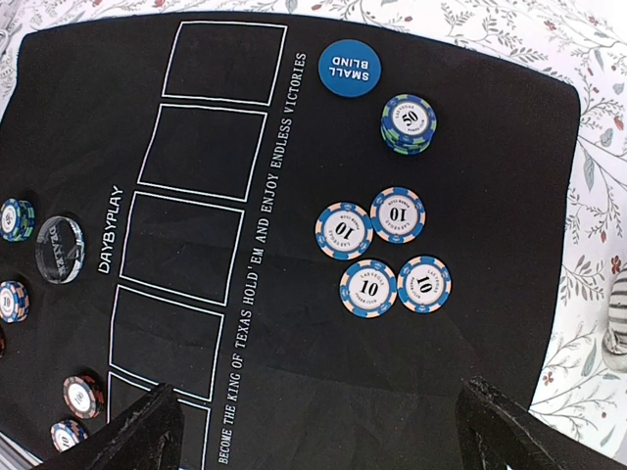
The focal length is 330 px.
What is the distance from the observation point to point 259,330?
0.23 m

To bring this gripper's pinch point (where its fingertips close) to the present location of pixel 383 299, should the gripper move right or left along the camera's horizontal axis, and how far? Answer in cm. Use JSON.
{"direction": "right", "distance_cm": 4.6}

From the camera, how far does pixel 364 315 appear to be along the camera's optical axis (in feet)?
0.73

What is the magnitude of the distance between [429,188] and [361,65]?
0.11 meters

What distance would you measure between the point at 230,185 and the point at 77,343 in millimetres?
197

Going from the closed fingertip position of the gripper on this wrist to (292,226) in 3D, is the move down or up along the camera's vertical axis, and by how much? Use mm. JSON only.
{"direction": "up", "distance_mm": 57}

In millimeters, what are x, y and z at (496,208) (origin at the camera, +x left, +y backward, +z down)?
(-137, -227, -19)

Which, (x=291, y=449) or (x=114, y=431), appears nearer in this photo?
(x=114, y=431)

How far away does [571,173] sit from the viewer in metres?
0.23

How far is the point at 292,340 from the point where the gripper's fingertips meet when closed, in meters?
0.14

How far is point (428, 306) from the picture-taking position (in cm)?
22.2

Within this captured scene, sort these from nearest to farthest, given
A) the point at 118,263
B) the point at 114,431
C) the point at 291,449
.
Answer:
the point at 114,431, the point at 291,449, the point at 118,263

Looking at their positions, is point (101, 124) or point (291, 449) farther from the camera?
point (101, 124)

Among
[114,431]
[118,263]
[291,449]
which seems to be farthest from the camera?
[118,263]

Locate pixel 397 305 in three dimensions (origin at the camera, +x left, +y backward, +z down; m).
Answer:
(-0.057, -0.224, 0.050)

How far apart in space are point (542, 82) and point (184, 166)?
30.8cm

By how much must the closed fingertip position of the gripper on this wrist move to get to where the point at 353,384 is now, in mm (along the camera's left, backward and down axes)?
(-26, -127, 55)

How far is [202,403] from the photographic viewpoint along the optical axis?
222 mm

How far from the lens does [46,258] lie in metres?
0.23

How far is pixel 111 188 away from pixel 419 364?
0.919 feet

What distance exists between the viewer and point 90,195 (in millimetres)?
244

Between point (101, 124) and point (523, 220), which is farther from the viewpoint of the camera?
point (101, 124)

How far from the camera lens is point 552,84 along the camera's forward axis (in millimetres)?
219

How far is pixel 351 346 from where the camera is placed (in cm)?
22.3

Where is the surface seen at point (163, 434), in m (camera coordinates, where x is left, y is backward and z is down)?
(0.046, -0.082, 0.061)

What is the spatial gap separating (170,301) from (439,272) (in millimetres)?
197

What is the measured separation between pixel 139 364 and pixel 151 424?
0.19m
